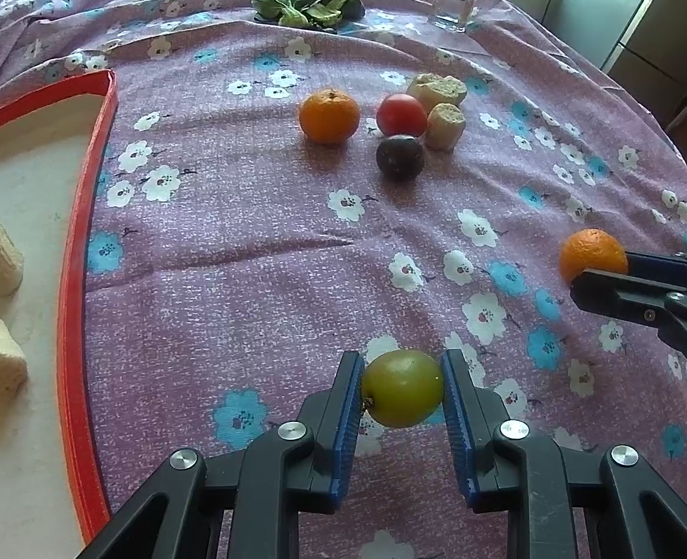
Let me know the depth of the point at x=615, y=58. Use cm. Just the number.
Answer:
92.5
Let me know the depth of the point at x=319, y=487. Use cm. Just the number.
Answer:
7.0
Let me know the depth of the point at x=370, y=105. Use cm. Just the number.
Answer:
24.4
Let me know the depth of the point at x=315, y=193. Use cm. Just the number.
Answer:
19.1
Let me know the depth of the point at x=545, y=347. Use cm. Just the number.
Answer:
16.0
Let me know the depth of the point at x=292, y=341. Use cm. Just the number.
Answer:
14.8
